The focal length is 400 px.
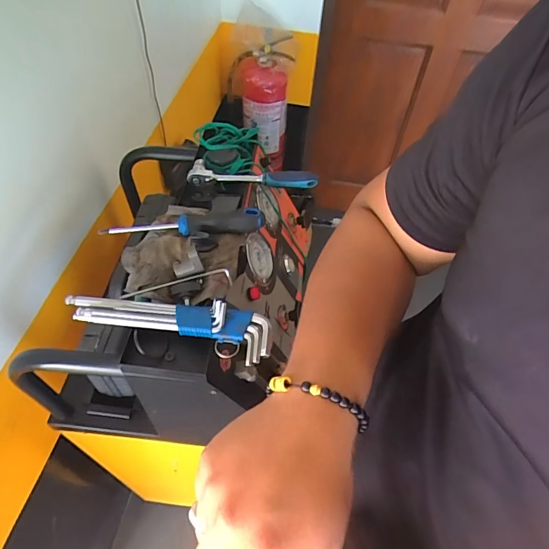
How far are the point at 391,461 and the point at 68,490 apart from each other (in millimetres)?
1004

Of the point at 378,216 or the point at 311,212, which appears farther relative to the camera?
the point at 311,212

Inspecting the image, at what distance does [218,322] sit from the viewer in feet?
1.40

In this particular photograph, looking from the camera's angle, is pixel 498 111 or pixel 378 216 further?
pixel 378 216

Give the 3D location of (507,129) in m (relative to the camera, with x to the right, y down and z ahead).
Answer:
(0.134, -0.083, 0.230)

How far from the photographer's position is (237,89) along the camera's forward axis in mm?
1289

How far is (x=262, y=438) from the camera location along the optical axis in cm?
24.5

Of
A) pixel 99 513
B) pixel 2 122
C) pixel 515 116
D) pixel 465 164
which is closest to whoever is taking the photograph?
pixel 515 116

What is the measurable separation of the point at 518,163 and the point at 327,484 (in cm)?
20.7

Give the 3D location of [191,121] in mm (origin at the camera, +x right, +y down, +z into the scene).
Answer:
(-289, -535, 1407)

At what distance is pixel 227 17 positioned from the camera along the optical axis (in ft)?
3.33

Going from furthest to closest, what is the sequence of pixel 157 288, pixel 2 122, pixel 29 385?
pixel 2 122
pixel 29 385
pixel 157 288

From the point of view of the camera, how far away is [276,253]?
66.0 cm

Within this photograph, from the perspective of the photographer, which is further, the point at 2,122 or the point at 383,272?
the point at 2,122

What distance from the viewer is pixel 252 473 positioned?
0.23m

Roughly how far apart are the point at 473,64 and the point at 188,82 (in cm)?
92.7

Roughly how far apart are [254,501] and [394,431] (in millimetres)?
146

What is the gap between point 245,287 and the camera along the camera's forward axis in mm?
541

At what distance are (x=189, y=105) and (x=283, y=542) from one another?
1.31 metres

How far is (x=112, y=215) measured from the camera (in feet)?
2.59

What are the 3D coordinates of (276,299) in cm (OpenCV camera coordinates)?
(0.3, 3.9, 63.0)

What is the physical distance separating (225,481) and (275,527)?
3.8cm

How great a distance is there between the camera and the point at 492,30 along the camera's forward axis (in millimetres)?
1269
